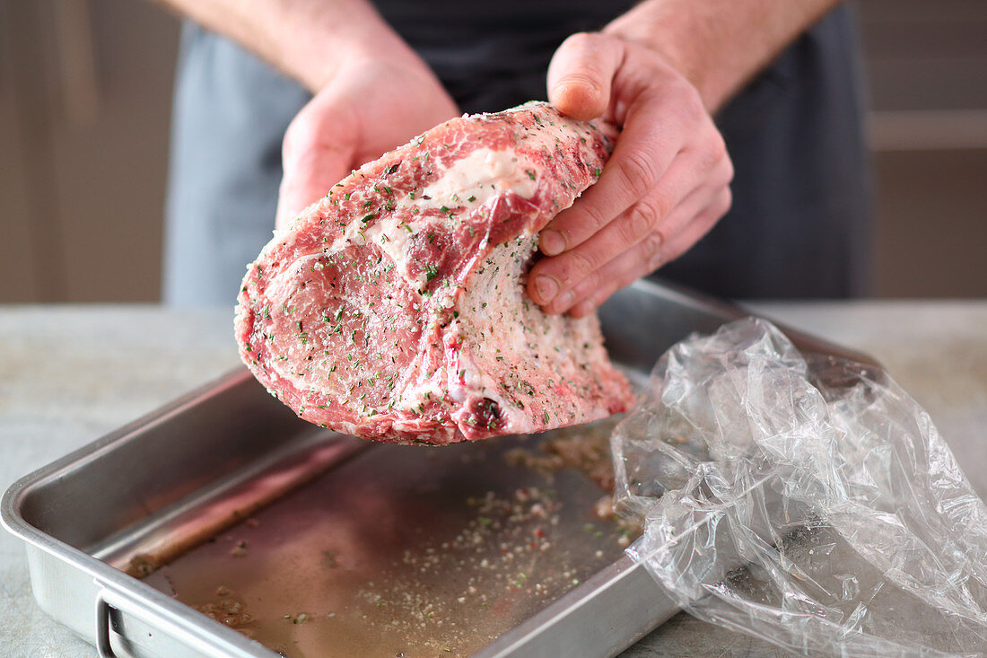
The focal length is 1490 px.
Tell me how wide the marbled meat is.
=> ~14.1 cm
Find the distance between the marbled meat and the camera.
=> ~66.4 cm
